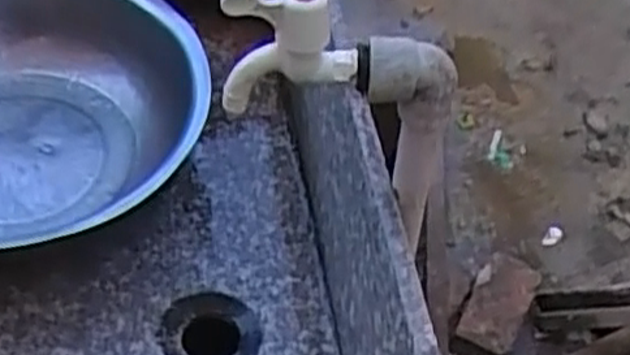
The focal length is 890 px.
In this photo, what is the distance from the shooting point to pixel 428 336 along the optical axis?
53.0 cm

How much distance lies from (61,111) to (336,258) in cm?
34.9

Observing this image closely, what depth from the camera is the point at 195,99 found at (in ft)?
2.733

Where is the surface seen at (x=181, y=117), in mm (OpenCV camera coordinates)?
(-133, -60, 879)

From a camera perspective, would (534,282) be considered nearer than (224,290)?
No

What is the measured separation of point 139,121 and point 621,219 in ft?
4.571

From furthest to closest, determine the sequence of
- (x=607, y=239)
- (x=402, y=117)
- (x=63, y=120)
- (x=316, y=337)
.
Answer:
(x=607, y=239)
(x=63, y=120)
(x=316, y=337)
(x=402, y=117)

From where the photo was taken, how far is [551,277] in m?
1.788

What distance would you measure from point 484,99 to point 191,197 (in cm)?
155.1

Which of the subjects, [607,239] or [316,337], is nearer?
[316,337]

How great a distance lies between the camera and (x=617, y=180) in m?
2.082

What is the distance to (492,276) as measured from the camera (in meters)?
1.751

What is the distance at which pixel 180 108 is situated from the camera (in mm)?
875

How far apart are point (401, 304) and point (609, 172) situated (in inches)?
65.79

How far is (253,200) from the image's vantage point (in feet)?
2.812

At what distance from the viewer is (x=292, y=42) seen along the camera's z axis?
55.0 cm

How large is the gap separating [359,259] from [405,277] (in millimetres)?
104

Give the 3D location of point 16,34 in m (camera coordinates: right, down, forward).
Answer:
(-0.315, -0.151, 0.923)

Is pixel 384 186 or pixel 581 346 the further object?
pixel 581 346

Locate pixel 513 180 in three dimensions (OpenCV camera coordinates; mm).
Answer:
(452, 6, 2046)

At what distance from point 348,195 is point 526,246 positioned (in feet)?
3.755

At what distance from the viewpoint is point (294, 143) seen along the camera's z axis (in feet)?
3.058

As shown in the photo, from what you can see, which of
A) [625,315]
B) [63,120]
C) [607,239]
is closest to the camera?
[63,120]
